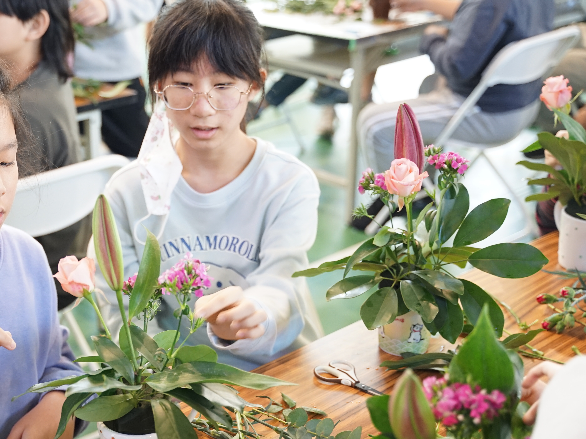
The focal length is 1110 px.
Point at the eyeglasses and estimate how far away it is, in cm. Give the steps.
Pixel: (212, 97)
Endpoints: (155, 92), (250, 92)
Apparent size = 250 - 155 = 95 px
Actual size ≈ 14.9 cm
Depth = focal length * actual size / apparent size = 1110 * 14.9 / 95 = 174.1 cm
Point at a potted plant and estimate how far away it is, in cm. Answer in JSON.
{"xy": [146, 363], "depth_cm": 125.6}
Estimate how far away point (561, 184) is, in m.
1.686
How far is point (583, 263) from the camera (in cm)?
169.6
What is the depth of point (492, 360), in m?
1.014
